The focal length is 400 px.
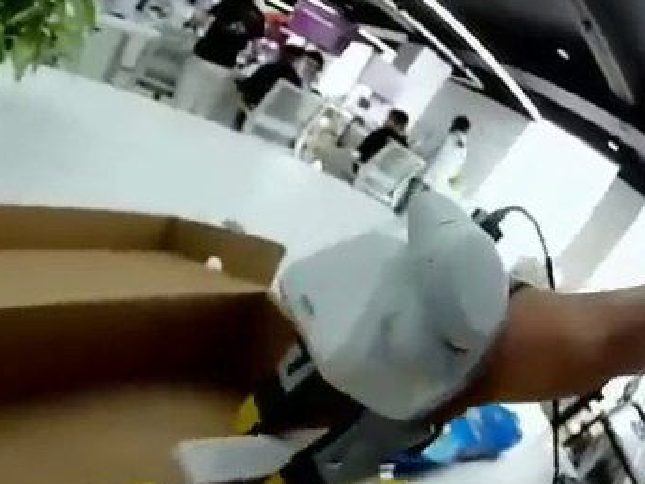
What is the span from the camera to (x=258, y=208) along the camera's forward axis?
2.218ft

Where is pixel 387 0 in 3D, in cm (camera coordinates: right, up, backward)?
(103.7, 353.7, -494.6)

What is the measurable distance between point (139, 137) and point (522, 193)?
5507mm

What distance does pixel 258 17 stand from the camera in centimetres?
250.9

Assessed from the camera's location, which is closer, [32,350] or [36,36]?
[32,350]

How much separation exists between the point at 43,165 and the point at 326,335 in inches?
18.92

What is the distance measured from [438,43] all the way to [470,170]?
204.0 cm

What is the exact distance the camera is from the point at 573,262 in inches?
172.39

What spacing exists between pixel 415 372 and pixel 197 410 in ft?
0.682

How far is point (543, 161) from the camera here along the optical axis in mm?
5059

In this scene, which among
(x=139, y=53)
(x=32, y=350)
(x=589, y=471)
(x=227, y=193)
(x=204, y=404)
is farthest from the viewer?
(x=139, y=53)

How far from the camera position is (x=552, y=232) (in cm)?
467.6

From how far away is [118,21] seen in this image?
2.458m

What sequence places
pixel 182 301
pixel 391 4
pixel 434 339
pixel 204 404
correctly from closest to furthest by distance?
pixel 434 339, pixel 182 301, pixel 204 404, pixel 391 4

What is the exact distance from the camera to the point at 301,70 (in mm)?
2869

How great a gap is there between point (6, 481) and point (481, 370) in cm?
25.6

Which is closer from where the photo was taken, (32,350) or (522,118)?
(32,350)

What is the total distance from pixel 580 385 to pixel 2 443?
0.317 meters

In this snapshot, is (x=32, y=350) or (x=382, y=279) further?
(x=32, y=350)

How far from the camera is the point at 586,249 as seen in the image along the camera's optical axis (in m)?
4.308

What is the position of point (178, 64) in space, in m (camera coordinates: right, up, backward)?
(-1.045, 1.425, -2.722)

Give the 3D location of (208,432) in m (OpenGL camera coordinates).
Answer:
(-0.082, -0.138, -0.257)

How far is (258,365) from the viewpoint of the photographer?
29.7cm
